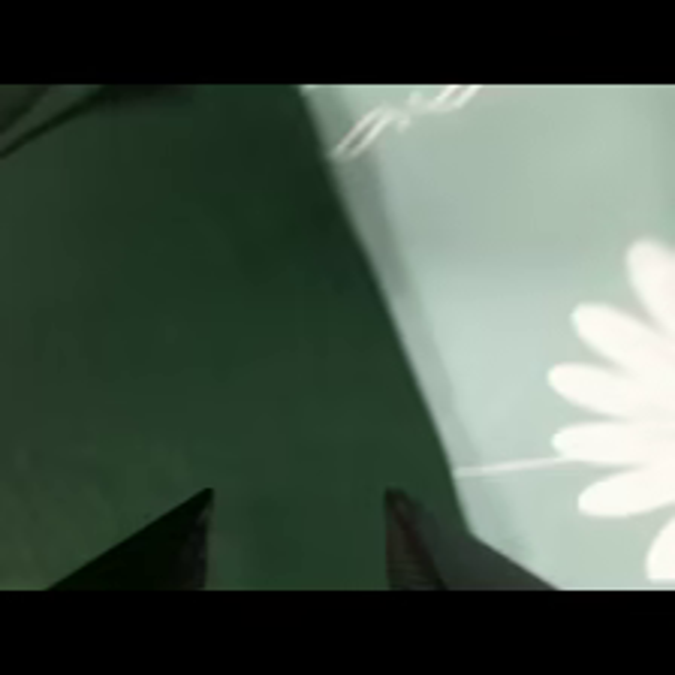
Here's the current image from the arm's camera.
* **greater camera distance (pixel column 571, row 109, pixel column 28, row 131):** Pixel column 28, row 131.
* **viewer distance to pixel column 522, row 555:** 24.3 centimeters.
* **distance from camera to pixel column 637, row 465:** 21.0 centimeters.
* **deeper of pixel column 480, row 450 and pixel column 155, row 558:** Pixel column 480, row 450.
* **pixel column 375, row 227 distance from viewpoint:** 22.4 centimeters.
